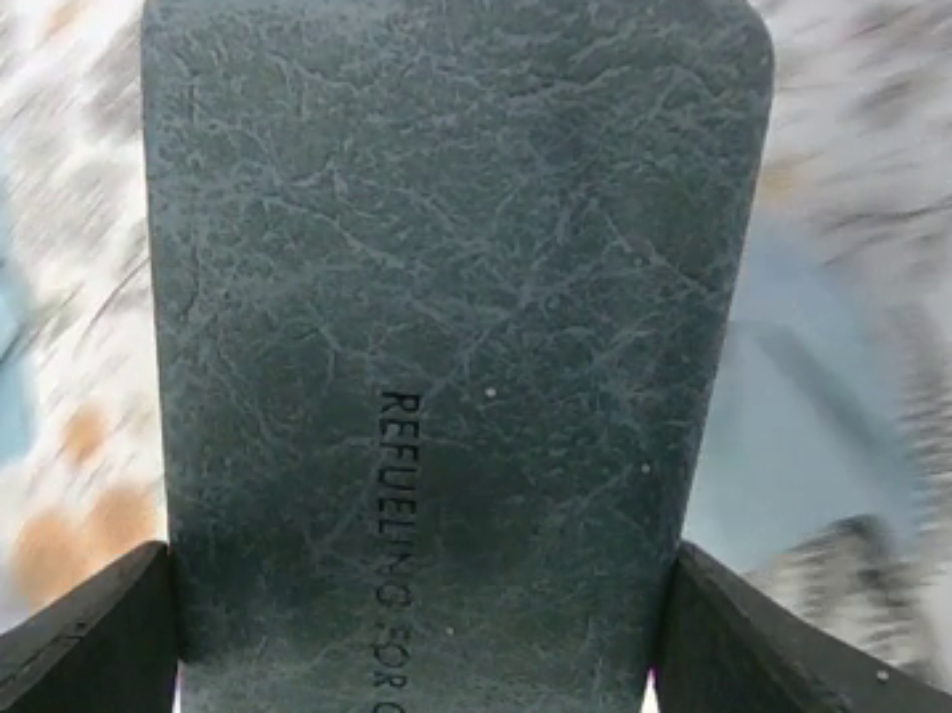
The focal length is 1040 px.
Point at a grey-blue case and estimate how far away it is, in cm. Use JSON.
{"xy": [452, 269], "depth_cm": 11.3}
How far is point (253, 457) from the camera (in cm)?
12.7
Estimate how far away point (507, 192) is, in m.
0.108
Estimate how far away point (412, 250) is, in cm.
11.3
